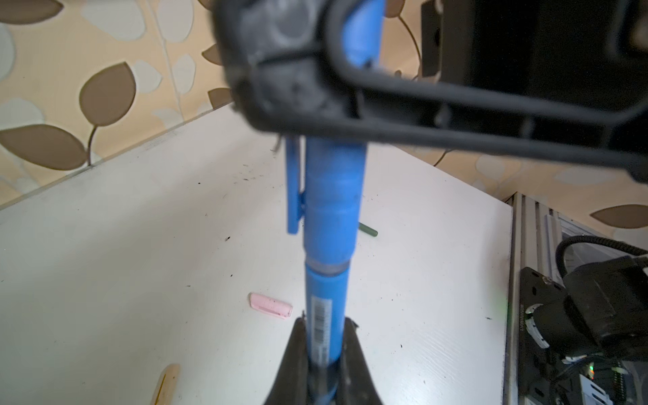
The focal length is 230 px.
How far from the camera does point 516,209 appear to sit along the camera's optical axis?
19.77 inches

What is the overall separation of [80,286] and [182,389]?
0.614 ft

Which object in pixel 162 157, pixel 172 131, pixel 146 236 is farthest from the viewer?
pixel 172 131

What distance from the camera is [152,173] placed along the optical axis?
0.41 m

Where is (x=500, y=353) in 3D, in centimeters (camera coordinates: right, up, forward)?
(24.6, -19.8, 31.4)

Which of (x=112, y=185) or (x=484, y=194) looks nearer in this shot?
(x=112, y=185)

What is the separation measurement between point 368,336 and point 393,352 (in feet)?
0.12

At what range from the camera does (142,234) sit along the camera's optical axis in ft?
1.12

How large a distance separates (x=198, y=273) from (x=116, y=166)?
0.27 metres

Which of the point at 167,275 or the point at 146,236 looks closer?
the point at 167,275

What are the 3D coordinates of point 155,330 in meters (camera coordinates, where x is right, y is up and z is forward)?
(-0.203, -0.145, 0.271)

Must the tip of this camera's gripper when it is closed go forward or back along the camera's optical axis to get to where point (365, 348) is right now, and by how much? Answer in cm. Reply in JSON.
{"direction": "forward", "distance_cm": 19.9}

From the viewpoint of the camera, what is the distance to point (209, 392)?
24.5 cm

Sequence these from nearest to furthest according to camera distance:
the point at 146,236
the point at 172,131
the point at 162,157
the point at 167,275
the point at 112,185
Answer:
the point at 167,275 < the point at 146,236 < the point at 112,185 < the point at 162,157 < the point at 172,131

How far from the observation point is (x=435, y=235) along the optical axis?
1.390ft

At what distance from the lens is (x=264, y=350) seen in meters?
0.28

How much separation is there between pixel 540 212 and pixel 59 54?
0.93 m

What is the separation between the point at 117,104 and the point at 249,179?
0.27m

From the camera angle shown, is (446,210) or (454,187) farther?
(454,187)

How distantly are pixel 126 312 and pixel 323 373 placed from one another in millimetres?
329

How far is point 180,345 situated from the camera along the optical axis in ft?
0.87

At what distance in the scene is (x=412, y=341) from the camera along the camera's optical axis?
0.31 metres

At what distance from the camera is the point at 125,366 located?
248 millimetres

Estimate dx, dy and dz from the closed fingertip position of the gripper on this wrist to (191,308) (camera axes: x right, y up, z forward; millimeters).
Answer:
(-170, -78, 197)

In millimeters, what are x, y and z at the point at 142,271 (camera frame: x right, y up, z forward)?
(-249, -90, 309)

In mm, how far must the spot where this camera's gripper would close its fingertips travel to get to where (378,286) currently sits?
276

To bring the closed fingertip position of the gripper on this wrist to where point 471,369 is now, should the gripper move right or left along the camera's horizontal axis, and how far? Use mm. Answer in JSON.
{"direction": "right", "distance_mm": 196}
